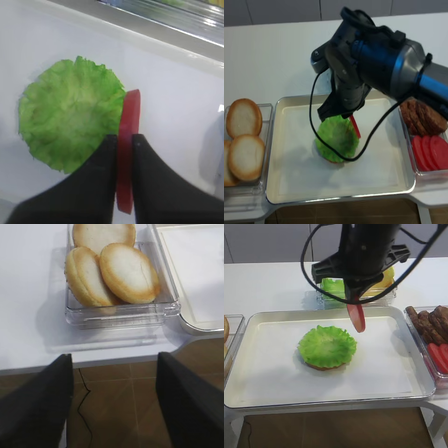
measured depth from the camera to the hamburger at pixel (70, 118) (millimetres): 242
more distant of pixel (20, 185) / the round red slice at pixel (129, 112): pixel (20, 185)
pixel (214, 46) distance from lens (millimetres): 244
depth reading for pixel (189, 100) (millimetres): 263
